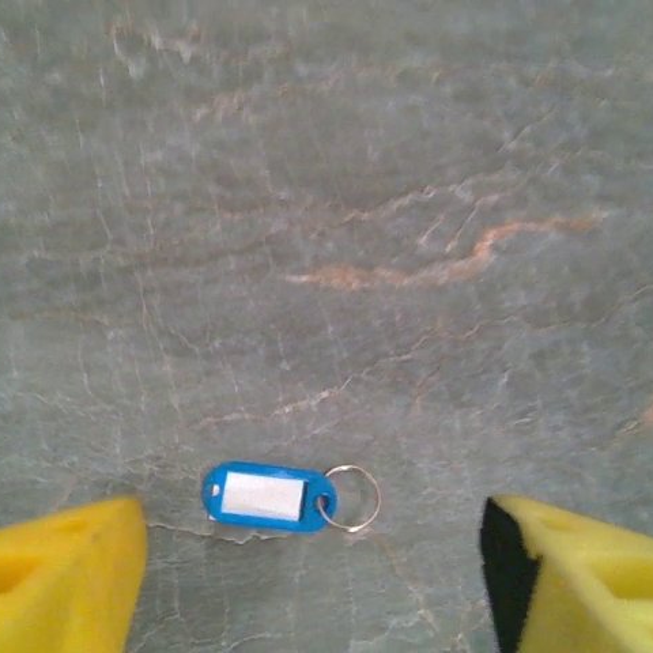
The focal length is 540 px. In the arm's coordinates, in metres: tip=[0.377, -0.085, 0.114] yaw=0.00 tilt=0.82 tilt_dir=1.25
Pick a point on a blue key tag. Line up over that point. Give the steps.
Blue key tag: pixel (265, 494)
Going straight down, the gripper lands at: (220, 514)
Offset right in the picture ≈ 0.016 m
Offset up in the picture ≈ 0.006 m
Picture right, in the arm's axes = (cos(yaw), sin(yaw)) = (cos(0.00), sin(0.00)) = (1.000, 0.000)
Picture up, in the arm's axes = (-sin(yaw), cos(yaw)) = (0.000, 1.000)
Move = offset right × picture right + offset up × picture up = 0.016 × (1.000, 0.000) + 0.006 × (0.000, 1.000) = (0.016, 0.006) m
New position = tip + move = (0.377, -0.085) + (0.016, 0.006) = (0.393, -0.079) m
Length of the move = √(0.016² + 0.006²) = 0.017 m
Lined up already (within 0.02 m)? 0.017 < 0.02, so yes
